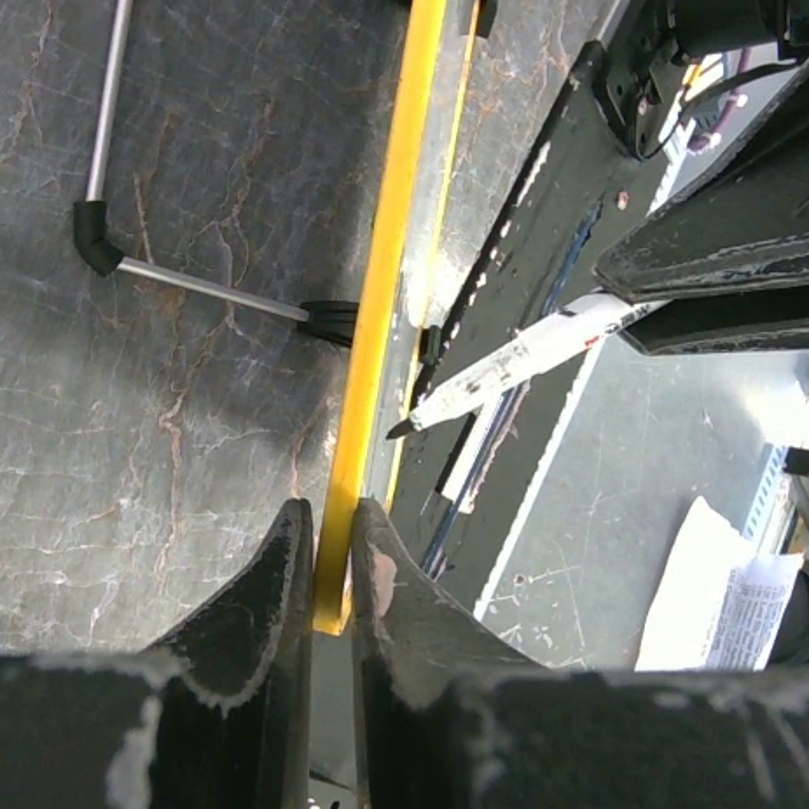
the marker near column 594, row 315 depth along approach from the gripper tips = 3cm
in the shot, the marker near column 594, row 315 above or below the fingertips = Above
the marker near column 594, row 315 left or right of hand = Right
